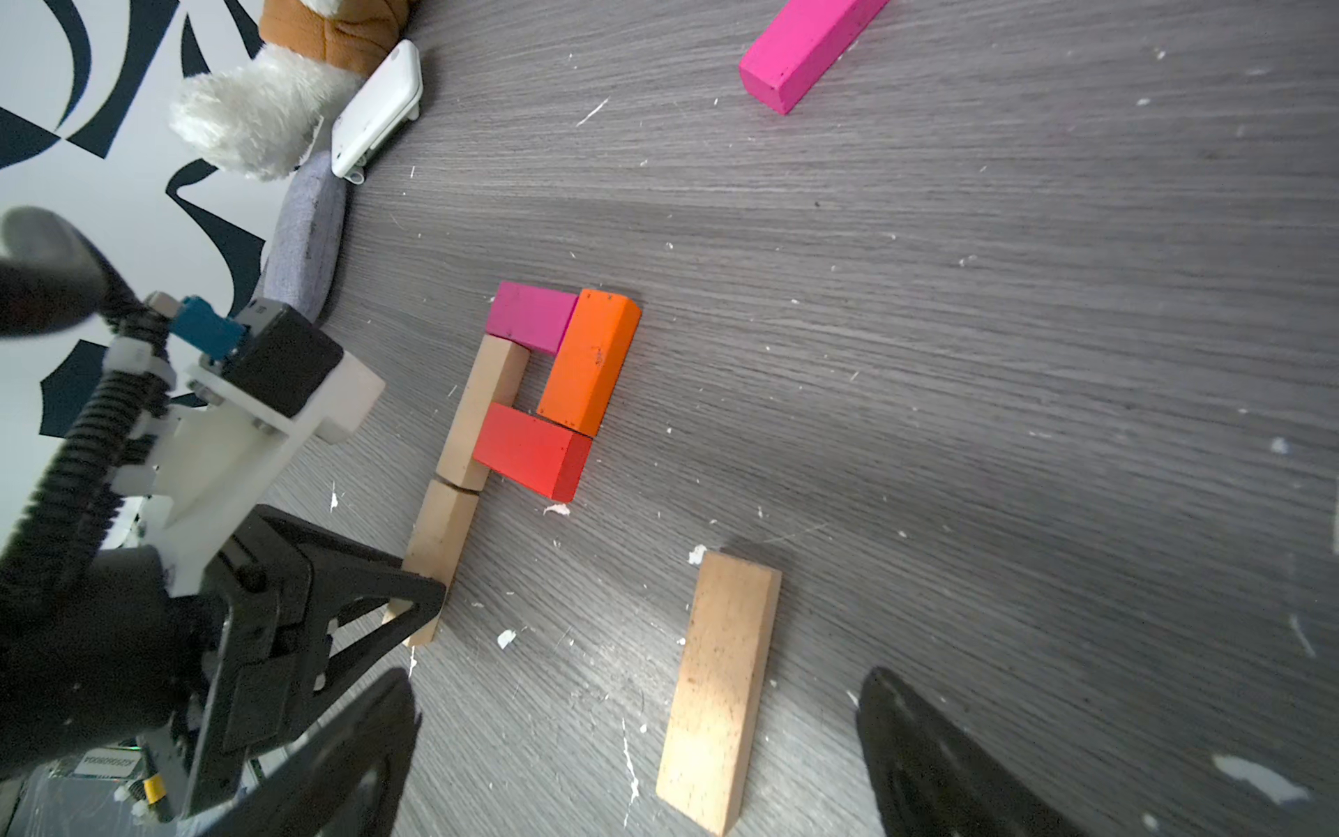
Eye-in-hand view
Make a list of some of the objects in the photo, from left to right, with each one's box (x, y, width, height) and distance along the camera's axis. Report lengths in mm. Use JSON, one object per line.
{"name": "plush toy", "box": [169, 0, 242, 180], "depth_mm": 378}
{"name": "white smartphone", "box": [331, 40, 92, 145], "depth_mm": 377}
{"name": "red wooden block", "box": [474, 402, 118, 100], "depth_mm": 209}
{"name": "magenta wooden block", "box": [485, 282, 93, 74], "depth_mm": 235}
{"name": "orange wooden block", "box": [536, 289, 105, 148], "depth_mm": 210}
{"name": "magenta wooden block", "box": [739, 0, 149, 115], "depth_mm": 186}

